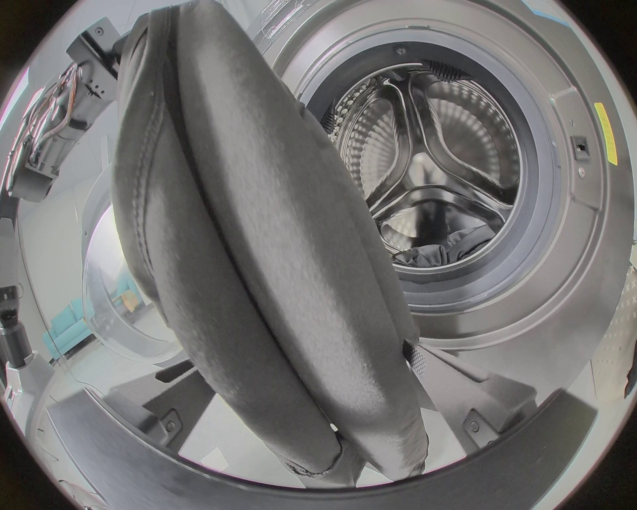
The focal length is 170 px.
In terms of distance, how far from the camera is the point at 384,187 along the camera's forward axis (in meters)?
0.437

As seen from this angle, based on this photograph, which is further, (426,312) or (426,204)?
(426,204)

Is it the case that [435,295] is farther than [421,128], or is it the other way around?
[421,128]

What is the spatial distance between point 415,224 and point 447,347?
346 millimetres

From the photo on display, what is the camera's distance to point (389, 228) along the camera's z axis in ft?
1.642

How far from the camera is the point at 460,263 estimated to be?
7.98 inches

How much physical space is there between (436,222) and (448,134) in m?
0.222

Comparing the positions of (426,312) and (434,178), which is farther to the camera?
(434,178)

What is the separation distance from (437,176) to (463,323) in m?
0.328

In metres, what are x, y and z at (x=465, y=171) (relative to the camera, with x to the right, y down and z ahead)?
(0.331, -0.188, 0.290)

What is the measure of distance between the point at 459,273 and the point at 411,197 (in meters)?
0.268

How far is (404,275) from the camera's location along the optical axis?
0.852 ft

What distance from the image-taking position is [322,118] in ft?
0.711

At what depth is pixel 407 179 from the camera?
380mm

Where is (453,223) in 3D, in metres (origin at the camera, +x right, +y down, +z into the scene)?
(0.343, -0.081, 0.370)

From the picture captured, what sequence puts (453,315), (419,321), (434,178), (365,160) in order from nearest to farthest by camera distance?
(453,315), (419,321), (434,178), (365,160)

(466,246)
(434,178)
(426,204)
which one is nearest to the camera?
(466,246)

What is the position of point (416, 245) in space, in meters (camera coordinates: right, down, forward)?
(0.286, -0.029, 0.466)

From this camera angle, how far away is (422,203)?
396 millimetres

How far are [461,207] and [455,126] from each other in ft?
0.629

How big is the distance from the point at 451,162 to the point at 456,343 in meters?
0.366

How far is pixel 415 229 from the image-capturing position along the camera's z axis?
1.472 ft

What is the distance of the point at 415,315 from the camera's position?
0.211 meters
